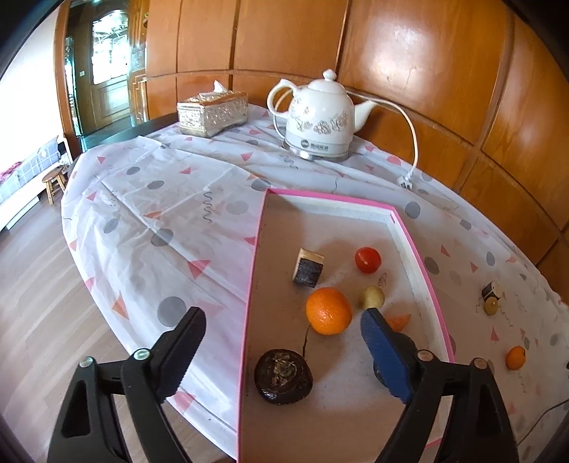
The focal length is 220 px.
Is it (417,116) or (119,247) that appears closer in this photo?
(119,247)

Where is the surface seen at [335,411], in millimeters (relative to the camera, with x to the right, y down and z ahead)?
(43, 131, 137)

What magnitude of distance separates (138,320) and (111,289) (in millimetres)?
65

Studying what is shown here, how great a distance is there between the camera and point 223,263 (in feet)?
0.747

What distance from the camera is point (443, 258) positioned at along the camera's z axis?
11.03 inches

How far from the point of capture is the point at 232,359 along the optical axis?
16.3 cm

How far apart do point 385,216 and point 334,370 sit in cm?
22.9

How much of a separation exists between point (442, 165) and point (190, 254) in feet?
1.833

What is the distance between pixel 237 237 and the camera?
0.843 feet

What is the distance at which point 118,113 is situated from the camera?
2.476 metres

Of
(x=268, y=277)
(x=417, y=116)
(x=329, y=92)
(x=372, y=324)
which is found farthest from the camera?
(x=417, y=116)

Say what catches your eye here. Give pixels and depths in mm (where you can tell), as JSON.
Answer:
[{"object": "dark round fruit", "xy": [283, 376], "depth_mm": 136}, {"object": "pink-rimmed tray", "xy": [249, 285]}, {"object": "tissue box", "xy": [213, 113], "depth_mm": 443}, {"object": "small yellow fruit", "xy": [372, 296], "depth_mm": 191}, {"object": "carrot", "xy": [400, 319], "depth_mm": 185}, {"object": "tomato", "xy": [367, 259], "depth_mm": 225}]

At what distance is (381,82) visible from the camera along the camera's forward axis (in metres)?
0.367

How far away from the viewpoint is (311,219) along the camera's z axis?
287 millimetres

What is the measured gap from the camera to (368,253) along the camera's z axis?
0.748 ft

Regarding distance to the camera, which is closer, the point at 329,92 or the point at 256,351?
the point at 256,351

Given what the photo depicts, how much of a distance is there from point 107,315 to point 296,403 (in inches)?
8.96

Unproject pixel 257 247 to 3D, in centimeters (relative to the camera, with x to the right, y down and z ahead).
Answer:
(-2.5, -0.1, 21.3)
